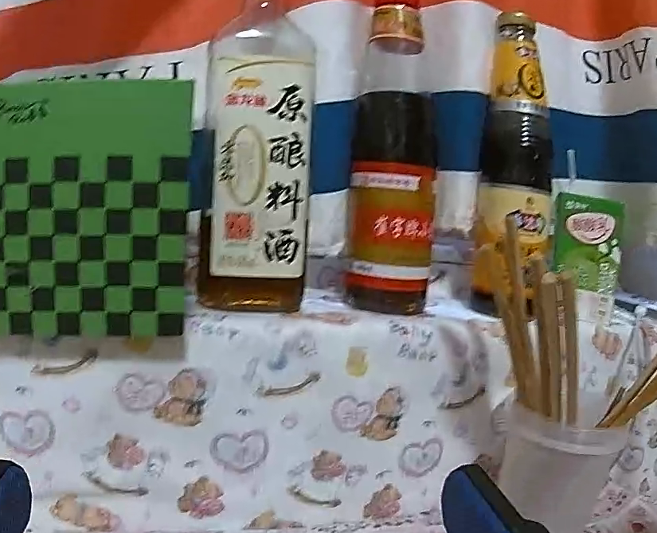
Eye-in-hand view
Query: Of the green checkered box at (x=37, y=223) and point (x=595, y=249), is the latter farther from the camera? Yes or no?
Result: Yes.
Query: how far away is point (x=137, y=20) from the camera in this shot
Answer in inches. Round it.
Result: Around 13 inches.
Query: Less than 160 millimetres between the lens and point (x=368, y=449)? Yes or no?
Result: No.
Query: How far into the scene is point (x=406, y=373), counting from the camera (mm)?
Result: Around 313 millimetres.
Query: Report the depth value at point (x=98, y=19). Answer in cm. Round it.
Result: Around 30 centimetres.
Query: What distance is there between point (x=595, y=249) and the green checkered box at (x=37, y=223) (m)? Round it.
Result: Around 0.42 metres.
